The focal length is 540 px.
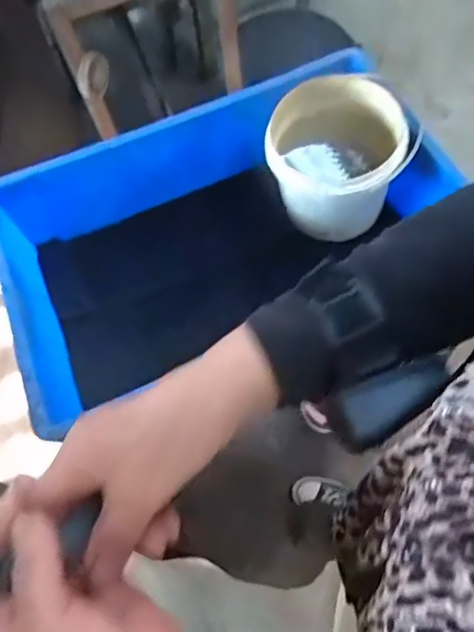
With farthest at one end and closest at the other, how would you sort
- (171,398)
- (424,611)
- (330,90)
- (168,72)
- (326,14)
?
(168,72) > (326,14) > (330,90) > (171,398) > (424,611)

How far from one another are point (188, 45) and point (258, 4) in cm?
47.4

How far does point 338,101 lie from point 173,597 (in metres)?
0.586

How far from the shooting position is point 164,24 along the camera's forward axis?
1630mm

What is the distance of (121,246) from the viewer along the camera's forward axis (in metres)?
0.775

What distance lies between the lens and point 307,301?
0.959 ft

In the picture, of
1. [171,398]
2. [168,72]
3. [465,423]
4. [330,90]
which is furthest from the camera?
[168,72]

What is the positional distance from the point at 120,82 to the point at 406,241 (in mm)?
1536

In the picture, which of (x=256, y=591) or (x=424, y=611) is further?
(x=256, y=591)

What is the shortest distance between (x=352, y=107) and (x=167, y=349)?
38.3 centimetres

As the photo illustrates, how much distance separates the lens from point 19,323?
0.566 metres

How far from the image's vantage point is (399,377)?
29.7cm

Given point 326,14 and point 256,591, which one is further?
point 326,14

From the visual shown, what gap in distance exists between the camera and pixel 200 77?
1.844 m

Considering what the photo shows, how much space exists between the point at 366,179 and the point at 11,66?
2.869ft

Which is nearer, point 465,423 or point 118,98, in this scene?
point 465,423

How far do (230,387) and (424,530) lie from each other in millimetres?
115

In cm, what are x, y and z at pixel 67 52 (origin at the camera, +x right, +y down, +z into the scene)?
(-33.7, -52.2, 107.0)

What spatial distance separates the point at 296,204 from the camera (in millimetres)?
684

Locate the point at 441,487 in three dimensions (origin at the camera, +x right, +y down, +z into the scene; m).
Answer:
(0.079, 0.066, 0.213)

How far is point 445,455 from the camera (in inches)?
8.75

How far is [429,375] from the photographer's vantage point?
0.992 feet

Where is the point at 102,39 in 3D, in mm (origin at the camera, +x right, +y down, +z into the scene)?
(-375, -769, 1499)
